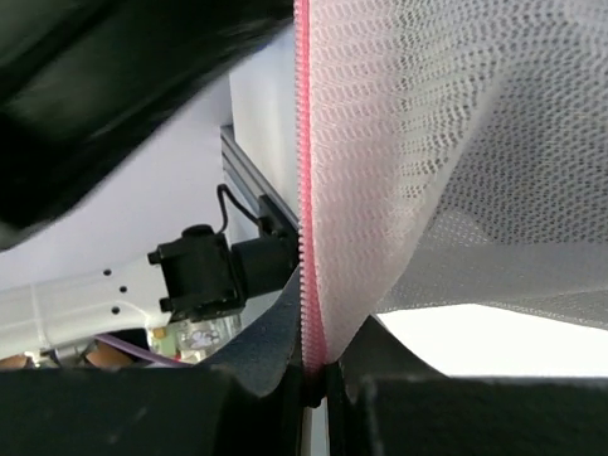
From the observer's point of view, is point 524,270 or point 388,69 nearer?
point 388,69

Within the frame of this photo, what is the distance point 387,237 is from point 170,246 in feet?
1.36

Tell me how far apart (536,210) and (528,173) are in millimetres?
11

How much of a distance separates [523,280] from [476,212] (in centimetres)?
2.3

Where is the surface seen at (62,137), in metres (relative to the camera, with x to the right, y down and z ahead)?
(-0.051, -0.019, 0.106)

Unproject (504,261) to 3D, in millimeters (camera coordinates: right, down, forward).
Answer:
(51, 8, 123)

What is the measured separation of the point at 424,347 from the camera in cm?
34.0

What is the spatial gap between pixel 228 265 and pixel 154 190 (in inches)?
13.33

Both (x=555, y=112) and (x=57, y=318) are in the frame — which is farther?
(x=57, y=318)

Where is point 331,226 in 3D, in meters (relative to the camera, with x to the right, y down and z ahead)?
(0.005, 0.000, 0.094)

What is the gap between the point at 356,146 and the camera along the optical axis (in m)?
0.09

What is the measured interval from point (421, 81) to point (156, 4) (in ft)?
0.18

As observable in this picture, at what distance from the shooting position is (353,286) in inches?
3.85

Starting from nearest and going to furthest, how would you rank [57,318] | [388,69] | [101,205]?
[388,69]
[57,318]
[101,205]

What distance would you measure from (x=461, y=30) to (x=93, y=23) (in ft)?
0.24

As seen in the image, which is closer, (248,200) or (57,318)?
(57,318)

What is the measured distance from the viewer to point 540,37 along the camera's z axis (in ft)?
0.32

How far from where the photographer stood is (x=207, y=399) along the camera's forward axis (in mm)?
33

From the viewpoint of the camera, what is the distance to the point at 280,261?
20.90 inches

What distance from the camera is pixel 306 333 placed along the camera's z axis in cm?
8.8

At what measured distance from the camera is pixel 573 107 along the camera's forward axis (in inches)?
4.10

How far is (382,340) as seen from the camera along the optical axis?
0.288ft

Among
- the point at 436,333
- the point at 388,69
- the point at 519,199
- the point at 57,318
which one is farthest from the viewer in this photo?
the point at 57,318
